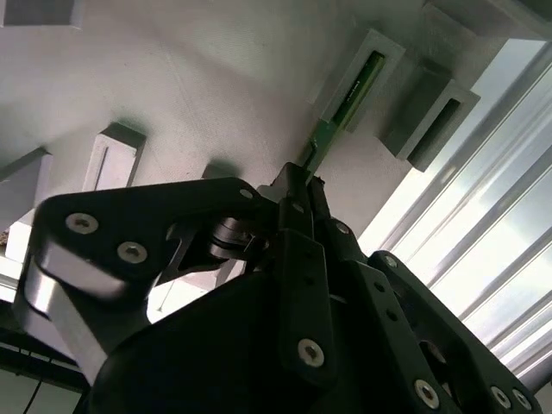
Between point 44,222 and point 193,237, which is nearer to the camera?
point 44,222

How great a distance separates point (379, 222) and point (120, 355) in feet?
0.527

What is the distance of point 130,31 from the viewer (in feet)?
0.443

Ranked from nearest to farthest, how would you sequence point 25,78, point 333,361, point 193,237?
point 333,361 < point 193,237 < point 25,78

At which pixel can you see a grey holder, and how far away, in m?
(392,53), 0.120 m

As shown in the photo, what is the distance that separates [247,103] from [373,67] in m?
0.055

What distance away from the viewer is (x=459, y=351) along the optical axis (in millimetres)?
90

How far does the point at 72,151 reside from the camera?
6.26 inches

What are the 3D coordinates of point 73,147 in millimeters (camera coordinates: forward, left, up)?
(158, 94, 27)

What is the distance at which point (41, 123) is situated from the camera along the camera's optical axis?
153mm

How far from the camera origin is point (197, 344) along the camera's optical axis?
63mm

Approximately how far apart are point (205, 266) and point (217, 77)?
0.083 m

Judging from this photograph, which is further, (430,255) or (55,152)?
(430,255)

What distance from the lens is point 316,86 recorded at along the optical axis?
14.7 cm

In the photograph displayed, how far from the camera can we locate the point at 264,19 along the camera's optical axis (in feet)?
0.440

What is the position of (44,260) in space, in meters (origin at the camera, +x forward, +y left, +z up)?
(0.066, 0.045, -0.011)

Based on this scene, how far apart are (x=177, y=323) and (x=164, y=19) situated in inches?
4.72

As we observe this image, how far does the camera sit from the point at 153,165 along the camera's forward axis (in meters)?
0.163
